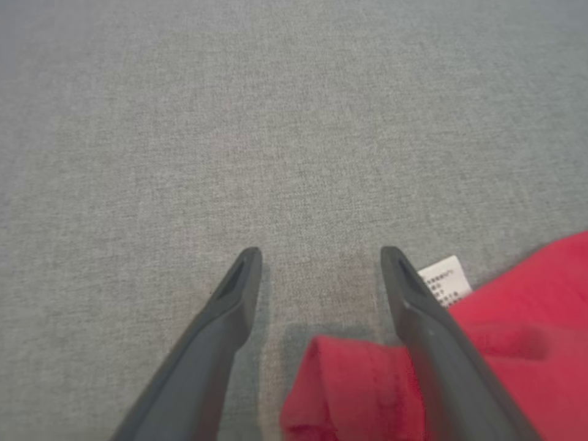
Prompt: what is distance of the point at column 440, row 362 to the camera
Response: 2.4 in

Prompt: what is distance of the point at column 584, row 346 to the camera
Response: 3.4 in

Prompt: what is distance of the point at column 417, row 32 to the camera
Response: 6.9 in

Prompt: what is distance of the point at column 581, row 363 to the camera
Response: 3.3 in

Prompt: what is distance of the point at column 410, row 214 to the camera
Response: 4.9 in

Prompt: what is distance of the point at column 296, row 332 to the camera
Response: 4.3 in

